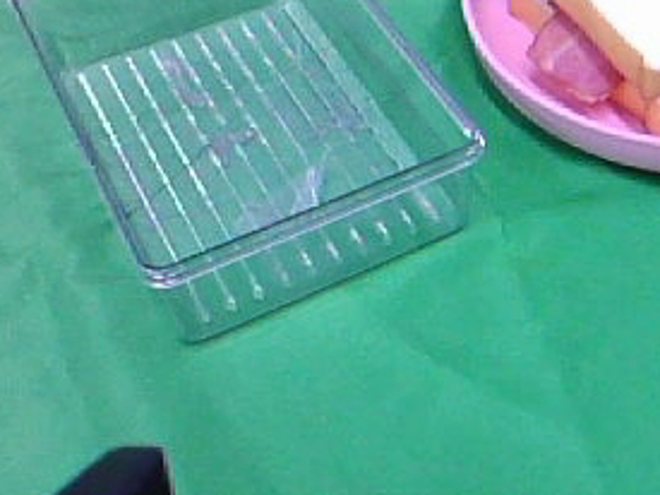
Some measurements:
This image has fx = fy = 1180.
Q1. What's the z-distance of pixel 87,85 from the camera? No need to be exact.
A1. About 552 mm.

Q2. What's the straight distance from pixel 18,323 over to pixel 135,255? No need to be exact.
A2. Close to 75 mm.

Q3. Seen from the camera, which is farther off, pixel 452,20 or pixel 301,462?
A3. Pixel 452,20 is farther.

